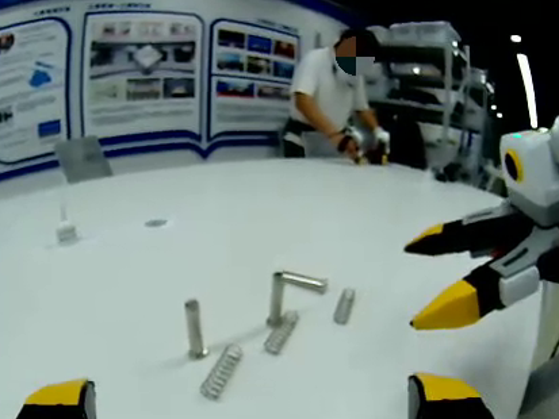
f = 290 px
Query: For point (236,53) and the pins at (195,329), which is farther from the camera?
Result: point (236,53)
Query: how far apart the pins at (195,329) and point (85,284)
Result: 0.20 meters
Query: If you stretched a string from point (131,338) straight to point (236,53), how long would it be?
Result: 2.53 meters
Query: How far is point (347,72) located from point (49,84)?
Result: 1.95 meters
Query: How much greater is the camera distance to point (85,284) than to point (131,338)?
Result: 0.07 meters
Query: Distance of point (347,72) from camera < 2.6 meters? Yes or no?
Result: yes
Query: Point (416,73) vs point (291,58): is the first one farther from the camera? Yes or no?
Result: yes
Query: Depth estimate for point (49,84), please.
Result: 1.39 meters
